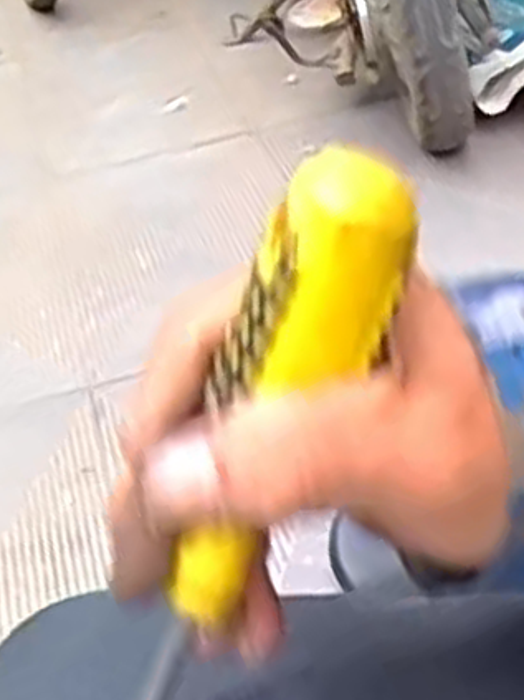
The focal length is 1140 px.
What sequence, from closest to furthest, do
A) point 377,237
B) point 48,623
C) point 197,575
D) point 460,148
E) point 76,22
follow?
point 377,237 → point 197,575 → point 48,623 → point 460,148 → point 76,22

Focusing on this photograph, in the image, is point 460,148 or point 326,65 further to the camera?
point 326,65

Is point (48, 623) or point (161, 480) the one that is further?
point (48, 623)

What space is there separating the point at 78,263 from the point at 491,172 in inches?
21.06

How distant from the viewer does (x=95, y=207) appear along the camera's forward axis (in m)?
1.488

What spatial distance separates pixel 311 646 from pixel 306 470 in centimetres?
12.0

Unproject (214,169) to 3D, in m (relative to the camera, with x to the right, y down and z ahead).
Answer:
(-0.066, -0.249, 1.565)

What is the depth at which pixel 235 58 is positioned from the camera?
1832 mm

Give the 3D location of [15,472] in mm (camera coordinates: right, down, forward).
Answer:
(-232, 114, 1087)

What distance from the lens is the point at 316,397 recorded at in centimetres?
22.9

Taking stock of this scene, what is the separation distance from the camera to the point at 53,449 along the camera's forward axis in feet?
3.636

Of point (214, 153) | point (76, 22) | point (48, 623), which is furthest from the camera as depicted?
point (76, 22)

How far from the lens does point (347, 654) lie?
0.326 m

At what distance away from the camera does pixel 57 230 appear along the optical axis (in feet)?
4.788

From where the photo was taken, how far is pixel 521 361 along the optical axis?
252 mm

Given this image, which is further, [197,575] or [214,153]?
[214,153]

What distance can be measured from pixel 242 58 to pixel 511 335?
5.368 ft

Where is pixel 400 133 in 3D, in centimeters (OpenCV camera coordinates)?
(21.6, -33.8, 175.9)

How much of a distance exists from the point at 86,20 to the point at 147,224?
2.549ft

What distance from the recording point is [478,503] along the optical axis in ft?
0.773

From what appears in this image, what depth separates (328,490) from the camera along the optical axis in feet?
0.725

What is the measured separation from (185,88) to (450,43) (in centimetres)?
60.7

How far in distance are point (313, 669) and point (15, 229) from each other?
1185mm
